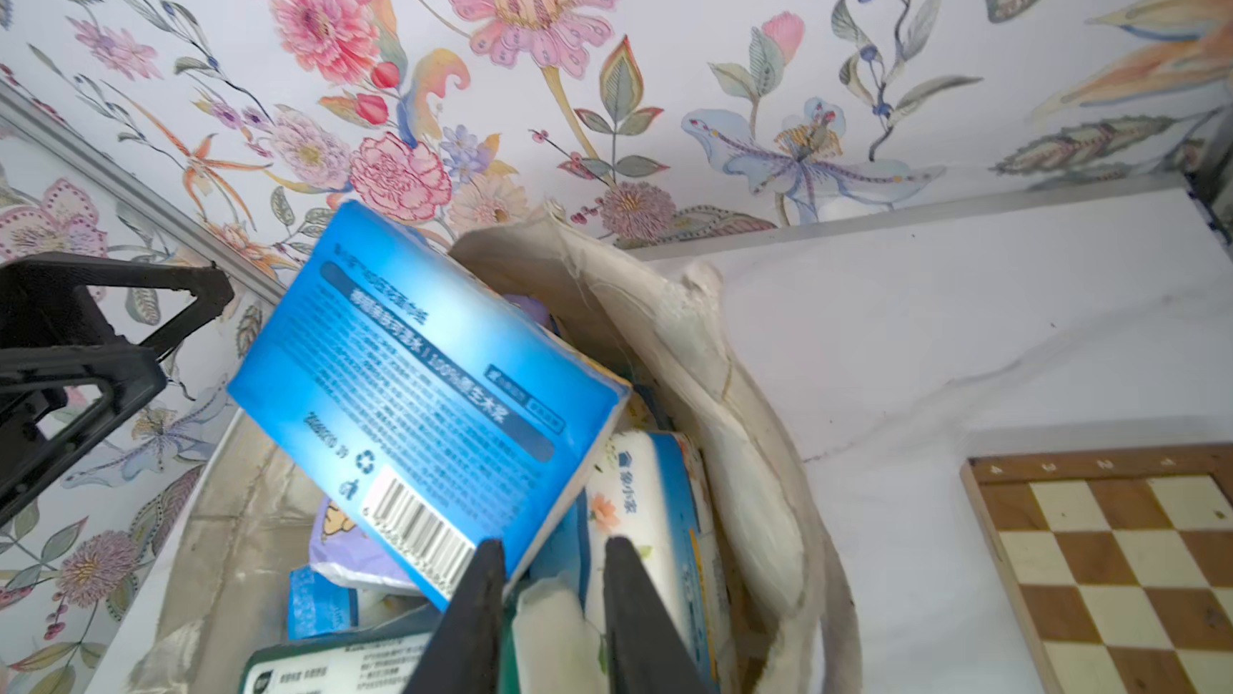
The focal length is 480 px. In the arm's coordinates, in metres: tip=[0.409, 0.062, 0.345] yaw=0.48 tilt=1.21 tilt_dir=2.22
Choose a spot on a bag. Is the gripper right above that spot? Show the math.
Bag: pixel (735, 403)
Where the gripper would land: (763, 691)
Error right in the image ≈ 0.039 m, after correcting for the viewing angle (in raw pixels, the point is left of the landing spot)
Error up in the image ≈ 0.060 m
Image right, in the arm's axes = (cos(yaw), sin(yaw)) = (cos(0.48), sin(0.48)) = (0.887, 0.462)
Image up, in the arm's axes = (-sin(yaw), cos(yaw)) = (-0.462, 0.887)
Move = error right * image right + error up * image up = 0.039 * (0.887, 0.462) + 0.060 * (-0.462, 0.887) = (0.007, 0.071) m
Target = tip + move = (0.409, 0.062) + (0.007, 0.071) = (0.416, 0.133) m
Distance to move = sqrt(0.007^2 + 0.071^2) = 0.071 m
Lined up (within 0.02 m)? 0.071 >= 0.02, so no
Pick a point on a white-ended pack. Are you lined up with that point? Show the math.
White-ended pack: pixel (560, 657)
Where the gripper would land: (763, 691)
Error right in the image ≈ -0.034 m
Error up in the image ≈ -0.005 m, after correcting for the viewing angle (in raw pixels, the point is above the landing spot)
Image right, in the arm's axes = (cos(yaw), sin(yaw)) = (cos(0.48), sin(0.48)) = (0.887, 0.462)
Image up, in the arm's axes = (-sin(yaw), cos(yaw)) = (-0.462, 0.887)
Move = error right * image right + error up * image up = -0.034 * (0.887, 0.462) + (-0.005) * (-0.462, 0.887) = (-0.028, -0.020) m
Target = tip + move = (0.409, 0.062) + (-0.028, -0.020) = (0.381, 0.042) m
Distance to move = sqrt((-0.028)^2 + (-0.020)^2) = 0.034 m
Lined up (within 0.02 m)? 0.034 >= 0.02, so no
